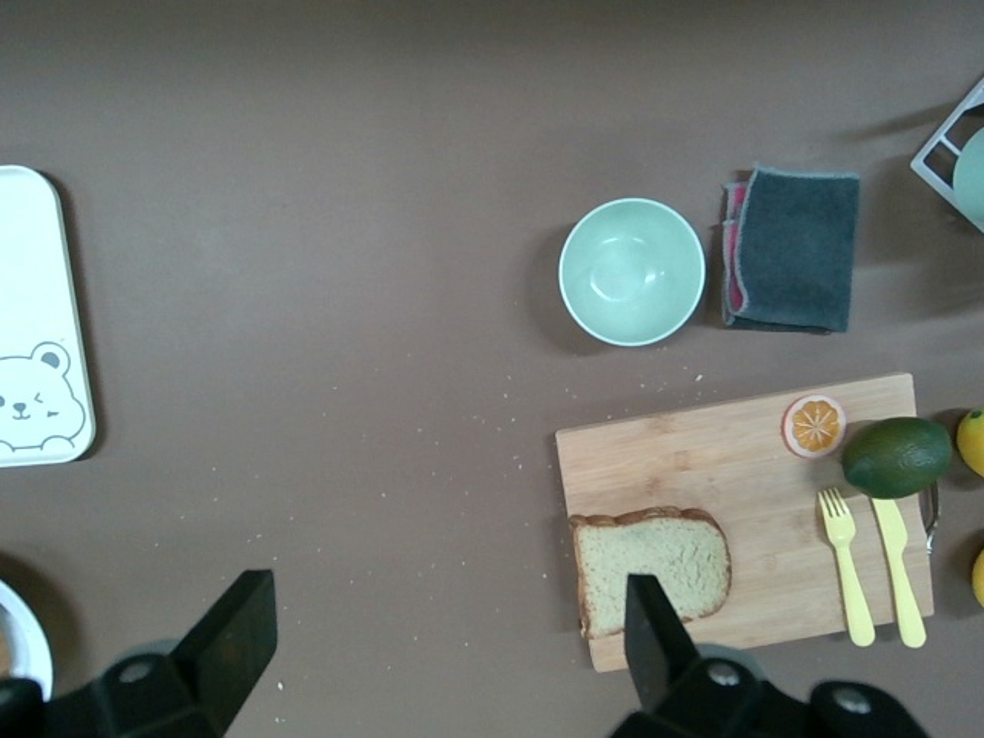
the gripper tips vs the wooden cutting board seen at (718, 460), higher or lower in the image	Lower.
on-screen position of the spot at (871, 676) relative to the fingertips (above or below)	Below.
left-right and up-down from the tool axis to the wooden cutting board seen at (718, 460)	Right 0.219m, then down 0.066m.
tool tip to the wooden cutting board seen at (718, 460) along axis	0.375m.
